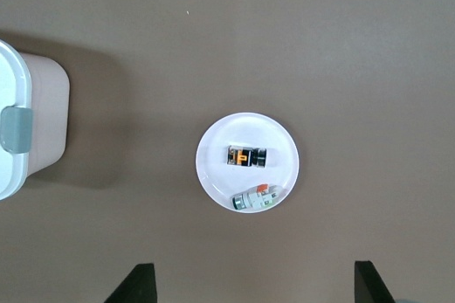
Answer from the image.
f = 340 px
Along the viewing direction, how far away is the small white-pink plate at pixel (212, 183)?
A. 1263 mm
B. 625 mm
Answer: B. 625 mm
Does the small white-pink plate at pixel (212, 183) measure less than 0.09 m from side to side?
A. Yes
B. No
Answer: B. No
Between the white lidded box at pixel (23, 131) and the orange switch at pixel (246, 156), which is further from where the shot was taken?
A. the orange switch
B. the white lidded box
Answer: A. the orange switch
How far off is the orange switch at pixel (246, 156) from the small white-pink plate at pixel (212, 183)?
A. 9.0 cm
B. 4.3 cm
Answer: A. 9.0 cm
